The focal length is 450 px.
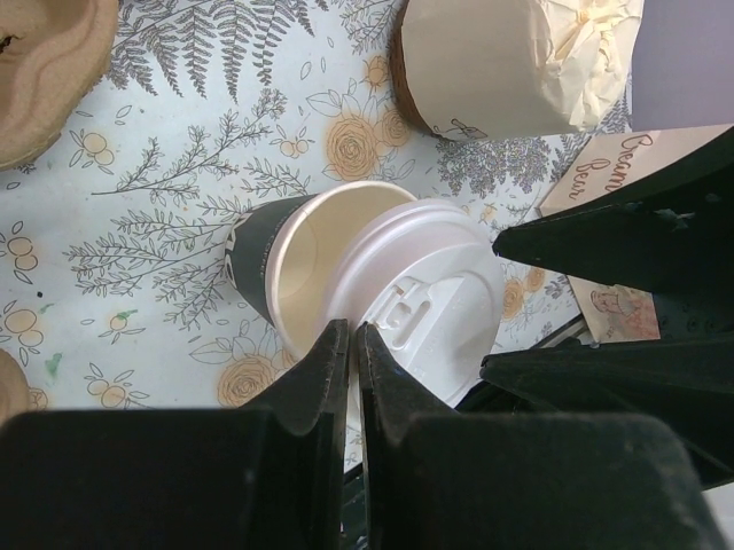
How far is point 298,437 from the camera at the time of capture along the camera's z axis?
41 mm

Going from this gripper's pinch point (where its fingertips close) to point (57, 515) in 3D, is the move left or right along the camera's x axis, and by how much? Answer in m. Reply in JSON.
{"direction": "left", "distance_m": 0.018}

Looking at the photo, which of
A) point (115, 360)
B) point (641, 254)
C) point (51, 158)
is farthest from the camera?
point (115, 360)

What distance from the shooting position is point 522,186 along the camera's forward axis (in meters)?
0.410

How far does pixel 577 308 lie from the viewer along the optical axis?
49.7 cm

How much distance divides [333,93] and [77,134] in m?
0.149

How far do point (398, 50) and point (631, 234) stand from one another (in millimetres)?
192

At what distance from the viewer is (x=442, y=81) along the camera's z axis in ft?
0.903

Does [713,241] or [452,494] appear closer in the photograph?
[452,494]

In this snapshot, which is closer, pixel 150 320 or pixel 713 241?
pixel 713 241

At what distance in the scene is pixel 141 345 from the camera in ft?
0.823

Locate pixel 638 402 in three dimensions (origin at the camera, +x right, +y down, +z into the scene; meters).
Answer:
(0.092, 0.041, 0.146)

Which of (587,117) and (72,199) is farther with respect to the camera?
(587,117)

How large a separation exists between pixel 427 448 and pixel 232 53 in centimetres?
27.1

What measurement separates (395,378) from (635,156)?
0.404m

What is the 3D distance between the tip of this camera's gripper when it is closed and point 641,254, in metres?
0.134

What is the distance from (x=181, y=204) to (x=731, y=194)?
25.1 centimetres

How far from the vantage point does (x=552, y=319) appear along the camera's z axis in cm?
47.3

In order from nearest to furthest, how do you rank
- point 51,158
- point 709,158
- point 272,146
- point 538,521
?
point 538,521 < point 709,158 < point 51,158 < point 272,146

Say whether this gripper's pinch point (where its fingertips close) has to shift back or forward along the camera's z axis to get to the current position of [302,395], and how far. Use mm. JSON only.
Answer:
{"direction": "back", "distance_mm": 64}

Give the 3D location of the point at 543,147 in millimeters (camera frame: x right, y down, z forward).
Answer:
(172, -123, 416)

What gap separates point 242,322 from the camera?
0.282 m

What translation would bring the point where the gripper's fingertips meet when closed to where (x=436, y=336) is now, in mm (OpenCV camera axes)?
(31, 4, 20)

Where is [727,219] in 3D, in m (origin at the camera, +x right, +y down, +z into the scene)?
(0.143, -0.023, 0.172)

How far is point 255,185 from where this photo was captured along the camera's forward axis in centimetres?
27.2

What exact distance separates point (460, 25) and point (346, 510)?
1.156ft

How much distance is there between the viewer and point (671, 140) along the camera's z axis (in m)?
0.386
